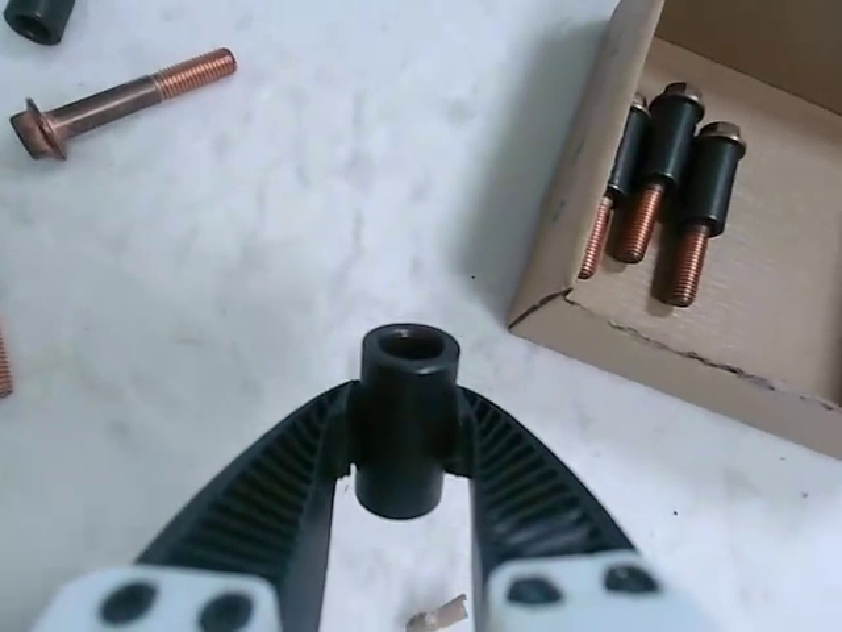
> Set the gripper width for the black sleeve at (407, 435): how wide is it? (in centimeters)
2.2
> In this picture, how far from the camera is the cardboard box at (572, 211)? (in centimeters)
18.2
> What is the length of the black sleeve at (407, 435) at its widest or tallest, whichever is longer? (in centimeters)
4.2
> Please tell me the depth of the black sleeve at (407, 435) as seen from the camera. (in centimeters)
11.9
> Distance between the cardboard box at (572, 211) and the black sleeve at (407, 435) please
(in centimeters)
9.7
